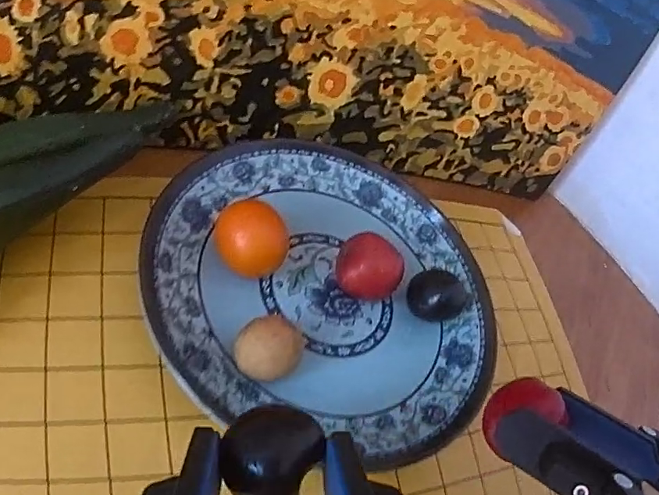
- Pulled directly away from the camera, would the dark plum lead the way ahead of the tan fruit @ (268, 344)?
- no
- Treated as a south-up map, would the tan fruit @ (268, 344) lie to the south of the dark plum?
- yes
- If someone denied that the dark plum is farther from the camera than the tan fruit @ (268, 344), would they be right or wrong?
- right
